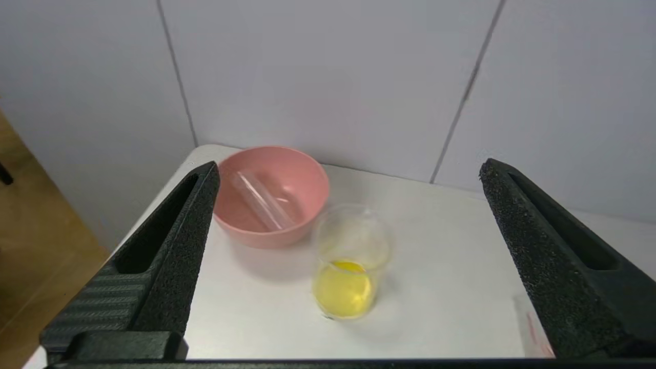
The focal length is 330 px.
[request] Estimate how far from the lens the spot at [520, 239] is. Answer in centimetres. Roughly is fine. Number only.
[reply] 9
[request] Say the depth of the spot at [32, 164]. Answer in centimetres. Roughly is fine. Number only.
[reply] 161
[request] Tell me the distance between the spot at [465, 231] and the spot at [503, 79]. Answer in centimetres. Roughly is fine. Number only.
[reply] 21
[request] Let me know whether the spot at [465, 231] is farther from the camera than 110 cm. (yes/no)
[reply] No.
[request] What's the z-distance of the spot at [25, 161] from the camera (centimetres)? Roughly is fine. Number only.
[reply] 162
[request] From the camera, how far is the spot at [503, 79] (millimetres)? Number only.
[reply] 393
